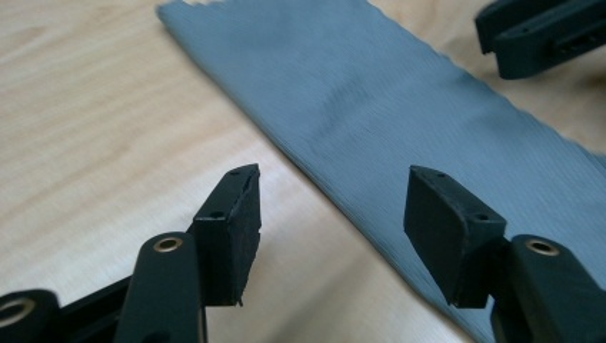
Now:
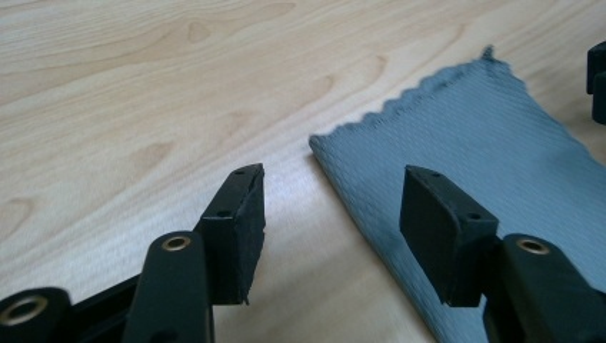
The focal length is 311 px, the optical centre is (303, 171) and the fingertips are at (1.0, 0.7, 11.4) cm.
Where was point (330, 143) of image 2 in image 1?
[180, 15]
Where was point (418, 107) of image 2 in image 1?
out of view
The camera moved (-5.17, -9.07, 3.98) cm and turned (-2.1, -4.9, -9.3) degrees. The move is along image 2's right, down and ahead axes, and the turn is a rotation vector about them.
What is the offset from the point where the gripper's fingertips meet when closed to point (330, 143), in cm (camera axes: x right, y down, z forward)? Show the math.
Match in image 1: (180, 15)
Lens distortion: small
Corrected for the turn = (180, 15) rotated by (2.1, 4.9, 9.3) degrees = (235, -11)
Shift in y = -11 − 143 = -154 px
Pixels from centre = -11 − 171 = -182 px
Depth = (focal length × move down − pixels from centre × move ahead) ÷ shift = (311 × (-9.07) − (-182) × 3.98) ÷ (-154) = (-2820.77 − (-724.36)) ÷ (-154) = -2096.41 ÷ (-154) = 13.6 cm
Right of the camera = (x − centre x) × depth ÷ focal length = (330 − 303) × 13.6 ÷ 311 = 1.2 cm
Down from the camera = (y − centre y) × depth ÷ focal length = (143 − 171) × 13.6 ÷ 311 = -1.2 cm
From the fingertips = (right, down, depth) − fingertips = (1.2, -1.2, 13.6) − (1.0, 0.7, 11.4) = (0.2, -1.9, 2.2) cm
Would closing now pinch that exact spot? no
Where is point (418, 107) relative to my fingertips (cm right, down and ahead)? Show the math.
Match in image 1: out of view, so can't triangulate
Depth by eye ≈ 15.4 cm
Right of the camera = (x − centre x) × depth ÷ focal length = (418 − 303) × 15.4 ÷ 311 = 5.7 cm
Down from the camera = (y − centre y) × depth ÷ focal length = (107 − 171) × 15.4 ÷ 311 = -3.2 cm
From the fingertips = (right, down, depth) − fingertips = (5.7, -3.2, 15.4) − (1.0, 0.7, 11.4) = (4.7, -3.9, 4.0) cm
Would closing now pinch that exact spot? no
